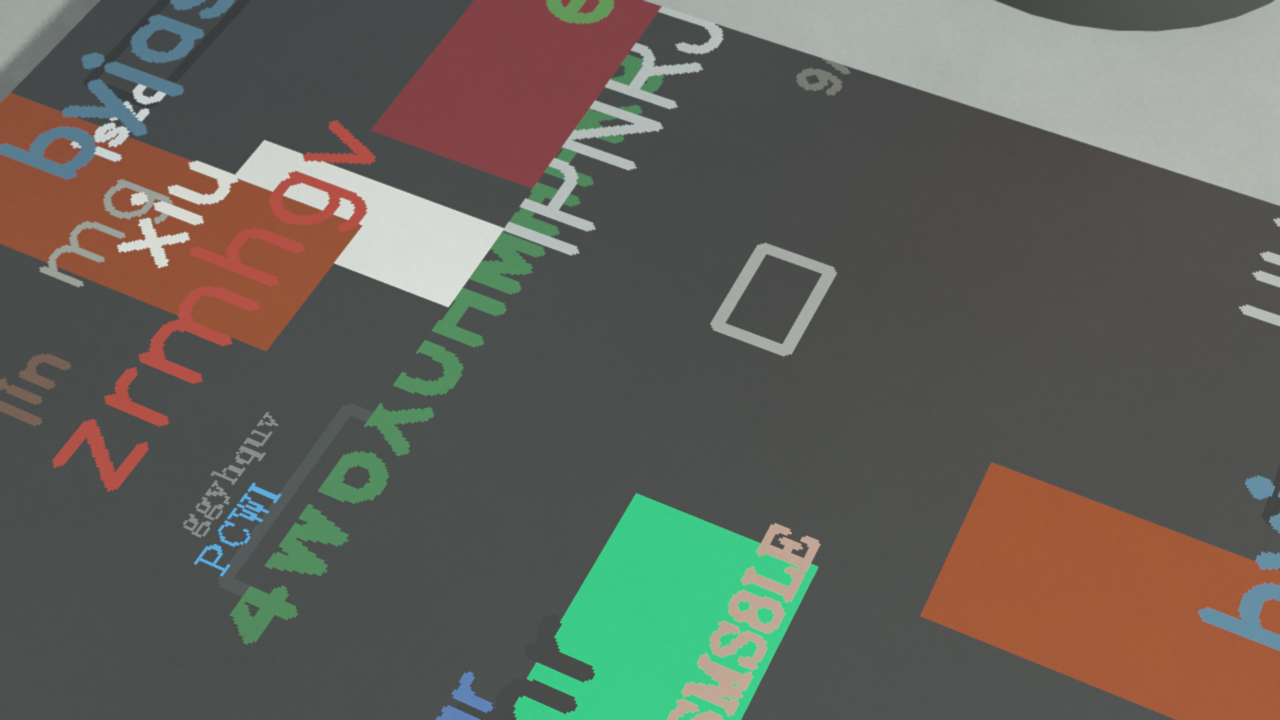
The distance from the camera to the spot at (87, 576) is 23.1cm.
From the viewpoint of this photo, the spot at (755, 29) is 30.3cm away.
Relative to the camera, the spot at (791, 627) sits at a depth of 22.6cm.
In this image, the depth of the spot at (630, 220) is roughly 26.5cm.
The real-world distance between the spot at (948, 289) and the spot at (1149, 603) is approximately 5.2cm.
